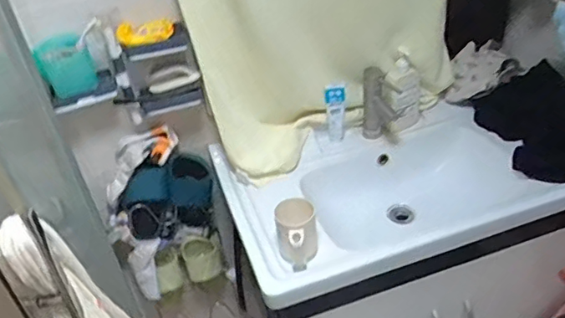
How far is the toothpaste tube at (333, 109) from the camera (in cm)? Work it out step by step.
Endpoints: (334, 84), (337, 141)
Physical size ≈ 14.1 cm
Size in the image = √((337 − 334)² + (141 − 84)²) = 57 px
Focal length ≈ 540 px
Distance = focal length × physical size ÷ size in the image = 540 × 14.1 ÷ 57 = 133.6 cm
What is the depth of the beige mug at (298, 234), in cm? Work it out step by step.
Endpoints: (291, 198), (301, 270)
Physical size ≈ 14.1 cm
Size in the image = √((301 − 291)² + (270 − 198)²) = 73 px
Distance = focal length × physical size ÷ size in the image = 540 × 14.1 ÷ 73 = 104.3 cm
